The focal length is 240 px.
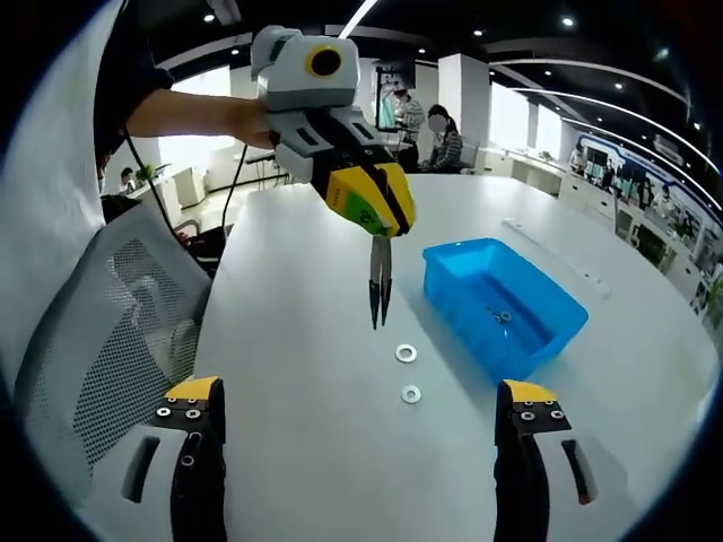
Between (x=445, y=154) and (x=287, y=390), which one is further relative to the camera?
(x=445, y=154)

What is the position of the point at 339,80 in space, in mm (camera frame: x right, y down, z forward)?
(-18, -150, 136)

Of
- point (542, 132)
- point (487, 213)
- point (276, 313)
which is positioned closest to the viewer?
point (276, 313)

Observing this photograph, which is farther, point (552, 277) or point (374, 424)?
point (552, 277)

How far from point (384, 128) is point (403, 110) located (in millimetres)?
745

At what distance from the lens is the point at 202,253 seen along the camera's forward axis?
718 mm

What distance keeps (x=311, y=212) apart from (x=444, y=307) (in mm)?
362

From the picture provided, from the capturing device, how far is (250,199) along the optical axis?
2.026ft

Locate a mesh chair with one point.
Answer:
(102, 339)

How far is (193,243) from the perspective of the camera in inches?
29.07

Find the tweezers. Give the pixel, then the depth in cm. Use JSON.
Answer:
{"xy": [380, 281], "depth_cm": 16.4}

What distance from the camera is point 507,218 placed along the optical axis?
1.577ft

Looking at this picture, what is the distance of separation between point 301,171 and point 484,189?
2.491 ft

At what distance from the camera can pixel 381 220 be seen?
0.403ft

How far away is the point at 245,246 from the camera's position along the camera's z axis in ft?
1.230

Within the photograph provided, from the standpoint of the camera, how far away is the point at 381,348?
21.0cm

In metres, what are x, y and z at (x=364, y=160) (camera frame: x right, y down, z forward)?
(0.001, -0.076, 0.143)

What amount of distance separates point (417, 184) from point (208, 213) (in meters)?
3.085

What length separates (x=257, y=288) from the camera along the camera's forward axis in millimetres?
282
